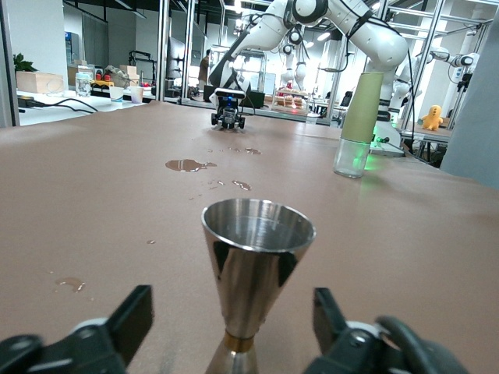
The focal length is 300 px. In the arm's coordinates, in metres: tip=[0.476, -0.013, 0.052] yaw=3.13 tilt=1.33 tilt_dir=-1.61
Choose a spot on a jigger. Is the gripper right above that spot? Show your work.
Jigger: at (259, 239)
Going straight down, the gripper lands at: (232, 304)
Offset right in the picture ≈ 0.008 m
Offset up in the picture ≈ -0.011 m (as if seen from straight overhead; perspective puts the point's pixel above the landing spot)
Picture right, in the arm's axes = (cos(yaw), sin(yaw)) = (cos(3.13), sin(3.13)) = (-1.000, 0.012)
Picture up, in the arm's axes = (-sin(yaw), cos(yaw)) = (-0.012, -1.000)
Move = offset right * picture right + offset up * picture up = 0.008 * (-1.000, 0.012) + (-0.011) * (-0.012, -1.000) = (-0.008, 0.011) m
Goal = tip + move = (0.476, -0.013) + (-0.008, 0.011) = (0.468, -0.002) m
Length of the move = sqrt((-0.008)^2 + 0.011^2) = 0.014 m
Lined up (within 0.02 m)? 0.014 < 0.02, so yes
